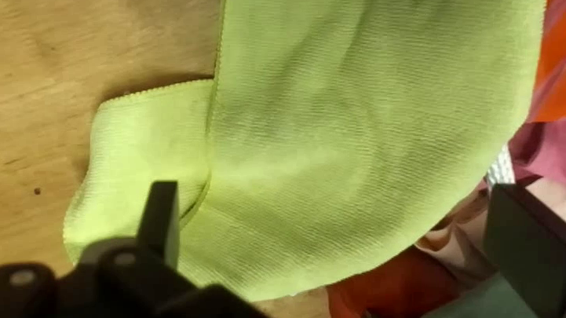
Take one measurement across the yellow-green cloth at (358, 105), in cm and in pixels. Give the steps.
True size ~ 20.0 cm
Opposite edges: (102, 104), (528, 106)
Apparent size = sqrt((528 - 102)**2 + (106 - 104)**2) = 426 px
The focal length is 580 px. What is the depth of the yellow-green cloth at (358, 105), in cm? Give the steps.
Distance = focal length * true size / apparent size = 580 * 20.0 / 426 = 27.2 cm
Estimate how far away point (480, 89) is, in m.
0.241
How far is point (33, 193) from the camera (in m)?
0.349
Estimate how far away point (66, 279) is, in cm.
11.7
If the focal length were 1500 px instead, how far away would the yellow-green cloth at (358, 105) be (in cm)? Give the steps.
Distance = focal length * true size / apparent size = 1500 * 20.0 / 426 = 70.4 cm
